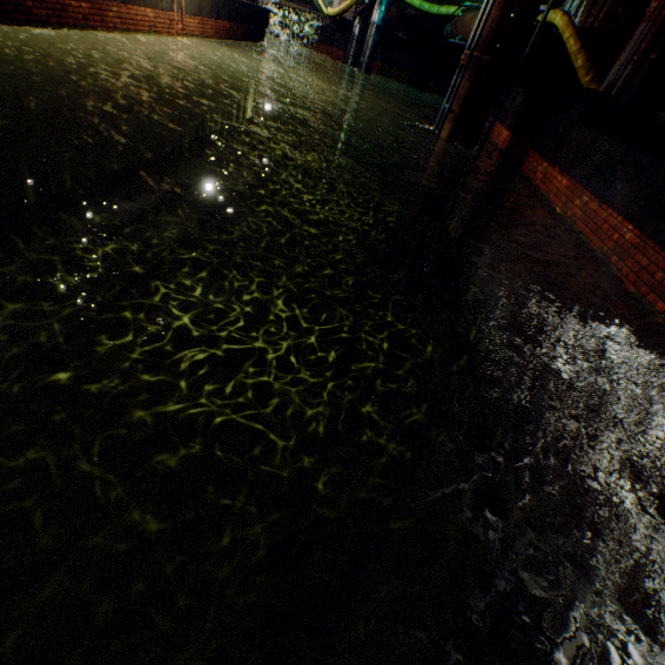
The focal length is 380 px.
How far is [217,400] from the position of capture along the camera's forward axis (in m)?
6.66

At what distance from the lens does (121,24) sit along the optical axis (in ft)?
28.0

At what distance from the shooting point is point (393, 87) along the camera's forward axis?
69.8 ft

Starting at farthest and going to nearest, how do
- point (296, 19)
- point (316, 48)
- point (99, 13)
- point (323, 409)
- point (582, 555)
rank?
1. point (296, 19)
2. point (316, 48)
3. point (99, 13)
4. point (323, 409)
5. point (582, 555)

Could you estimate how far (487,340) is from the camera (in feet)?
24.9

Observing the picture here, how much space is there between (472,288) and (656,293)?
527cm

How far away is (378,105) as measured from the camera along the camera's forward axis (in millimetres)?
21907

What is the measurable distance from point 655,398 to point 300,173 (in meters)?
16.3

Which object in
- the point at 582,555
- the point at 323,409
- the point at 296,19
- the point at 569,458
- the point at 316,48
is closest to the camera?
the point at 582,555

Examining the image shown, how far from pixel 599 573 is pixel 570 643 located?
0.93 metres

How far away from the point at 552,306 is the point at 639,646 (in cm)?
299

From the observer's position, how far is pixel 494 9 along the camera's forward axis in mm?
7814

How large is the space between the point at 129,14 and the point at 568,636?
1354 centimetres

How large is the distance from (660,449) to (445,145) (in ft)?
26.7

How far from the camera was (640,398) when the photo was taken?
3.79 metres

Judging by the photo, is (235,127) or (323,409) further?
(235,127)

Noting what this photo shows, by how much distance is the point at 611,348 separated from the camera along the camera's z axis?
4368 mm

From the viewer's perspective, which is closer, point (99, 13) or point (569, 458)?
point (569, 458)

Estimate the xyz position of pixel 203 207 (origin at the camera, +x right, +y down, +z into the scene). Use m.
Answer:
(-3.99, -3.87, 11.54)

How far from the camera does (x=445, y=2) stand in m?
20.5

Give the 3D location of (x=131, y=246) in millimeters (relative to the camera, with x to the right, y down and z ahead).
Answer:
(-4817, -2057, 8877)

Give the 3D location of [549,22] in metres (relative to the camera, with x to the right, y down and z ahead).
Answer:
(7.14, -10.22, 12.48)

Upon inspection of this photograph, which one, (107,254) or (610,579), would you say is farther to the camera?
(107,254)
